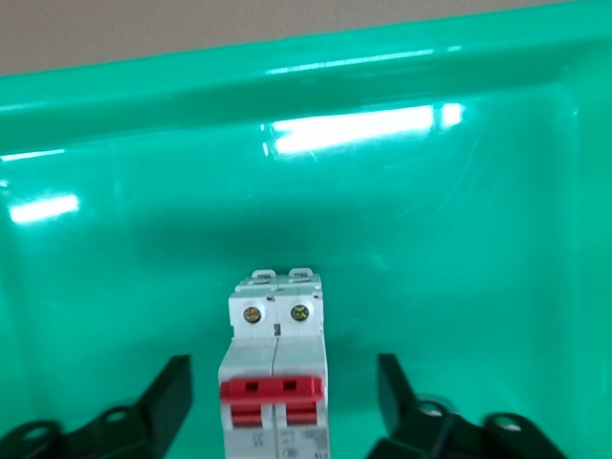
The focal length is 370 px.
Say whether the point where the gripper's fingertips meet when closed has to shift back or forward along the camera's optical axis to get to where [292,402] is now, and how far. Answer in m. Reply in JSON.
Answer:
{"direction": "back", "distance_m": 0.044}

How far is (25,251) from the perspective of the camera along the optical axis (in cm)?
17.7

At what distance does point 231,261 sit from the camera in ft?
0.585

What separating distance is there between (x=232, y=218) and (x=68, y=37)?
10.9 centimetres

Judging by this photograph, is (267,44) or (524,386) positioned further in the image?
(524,386)

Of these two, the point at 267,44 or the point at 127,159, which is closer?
the point at 267,44

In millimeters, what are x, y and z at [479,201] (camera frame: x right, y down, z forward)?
(81, -14, 174)

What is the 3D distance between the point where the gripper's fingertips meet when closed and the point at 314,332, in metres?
0.033

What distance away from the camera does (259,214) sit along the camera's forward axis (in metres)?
0.175

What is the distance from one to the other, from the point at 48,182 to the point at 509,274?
22.4cm

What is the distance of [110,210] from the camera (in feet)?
0.573

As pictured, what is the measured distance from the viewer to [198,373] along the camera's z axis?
18.5 cm

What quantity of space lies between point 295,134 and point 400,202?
5.8cm

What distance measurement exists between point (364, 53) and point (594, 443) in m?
0.212

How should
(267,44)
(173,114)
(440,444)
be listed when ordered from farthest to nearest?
1. (173,114)
2. (267,44)
3. (440,444)

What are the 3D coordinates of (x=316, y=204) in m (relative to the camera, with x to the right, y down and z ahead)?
(0.004, -0.013, 0.175)

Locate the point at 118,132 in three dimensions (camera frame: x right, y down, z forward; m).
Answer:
(-0.087, -0.045, 0.167)

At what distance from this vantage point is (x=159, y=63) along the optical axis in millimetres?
139

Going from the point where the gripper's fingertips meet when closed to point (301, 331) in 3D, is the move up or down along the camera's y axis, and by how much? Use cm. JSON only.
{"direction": "up", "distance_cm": 2.1}

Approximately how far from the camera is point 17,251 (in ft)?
0.580

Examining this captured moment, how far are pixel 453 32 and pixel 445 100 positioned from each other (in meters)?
0.034

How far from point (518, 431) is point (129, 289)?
16.7 cm

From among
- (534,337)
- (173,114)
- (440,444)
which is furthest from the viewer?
(534,337)

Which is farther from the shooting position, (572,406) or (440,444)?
(572,406)

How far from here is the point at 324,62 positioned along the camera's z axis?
0.141 metres

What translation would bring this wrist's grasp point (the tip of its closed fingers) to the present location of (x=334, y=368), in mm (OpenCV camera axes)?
(24, 9, 21)

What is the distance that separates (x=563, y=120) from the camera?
165 millimetres
